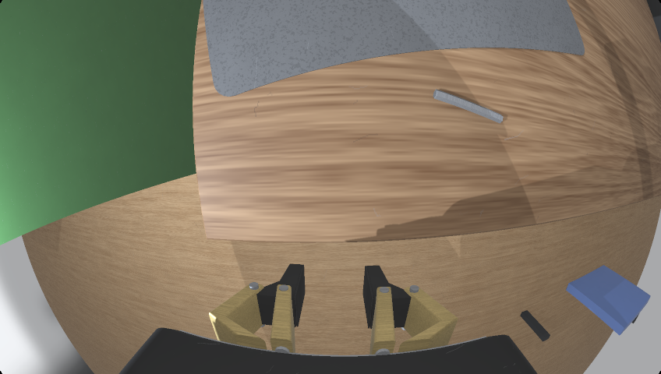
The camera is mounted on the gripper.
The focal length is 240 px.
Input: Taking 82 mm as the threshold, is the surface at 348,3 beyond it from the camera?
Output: yes
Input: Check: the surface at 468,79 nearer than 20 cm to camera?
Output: yes
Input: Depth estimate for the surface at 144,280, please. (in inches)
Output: 38.2 in
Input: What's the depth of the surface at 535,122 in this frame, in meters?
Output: 0.133 m
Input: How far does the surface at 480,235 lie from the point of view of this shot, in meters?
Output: 0.855 m
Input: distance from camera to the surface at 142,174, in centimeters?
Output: 43.3 cm
